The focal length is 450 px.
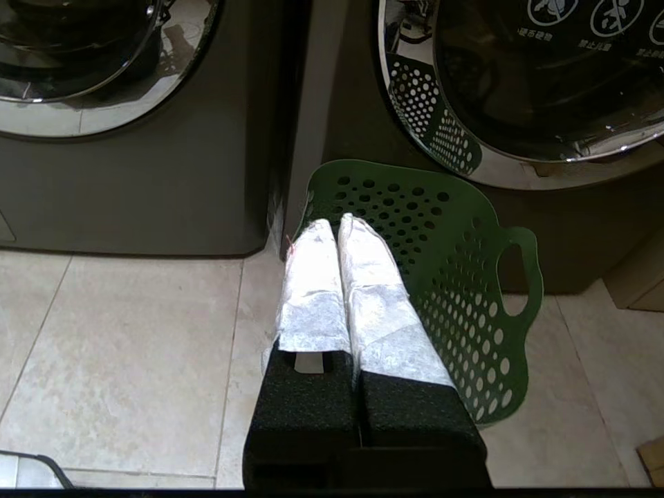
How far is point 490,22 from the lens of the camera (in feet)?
1.742

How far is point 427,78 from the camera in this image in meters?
0.577

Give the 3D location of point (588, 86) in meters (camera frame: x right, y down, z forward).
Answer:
(0.329, -0.210, 0.602)

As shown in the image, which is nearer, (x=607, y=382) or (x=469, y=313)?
(x=469, y=313)

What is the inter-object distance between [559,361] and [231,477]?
2.116 ft

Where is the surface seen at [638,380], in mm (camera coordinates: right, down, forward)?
(583, 253, 898)

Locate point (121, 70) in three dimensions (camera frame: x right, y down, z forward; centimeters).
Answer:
(-27.6, -23.4, 56.4)

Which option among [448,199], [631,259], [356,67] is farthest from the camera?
[631,259]

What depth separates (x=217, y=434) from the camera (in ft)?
2.253

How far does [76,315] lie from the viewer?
30.16 inches

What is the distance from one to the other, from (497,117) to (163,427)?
672mm

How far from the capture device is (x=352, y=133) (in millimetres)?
649

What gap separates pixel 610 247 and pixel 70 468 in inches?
38.69

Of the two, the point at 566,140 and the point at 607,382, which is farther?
the point at 607,382

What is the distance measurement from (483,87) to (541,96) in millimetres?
80

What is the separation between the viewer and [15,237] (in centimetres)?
78.3

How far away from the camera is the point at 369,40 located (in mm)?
543

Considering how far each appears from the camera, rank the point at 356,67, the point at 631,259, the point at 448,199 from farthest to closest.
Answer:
the point at 631,259 → the point at 448,199 → the point at 356,67

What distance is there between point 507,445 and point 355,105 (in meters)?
0.608

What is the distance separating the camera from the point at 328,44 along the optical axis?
1.823 feet

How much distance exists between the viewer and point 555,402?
836 mm

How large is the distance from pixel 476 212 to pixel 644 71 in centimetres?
26.4
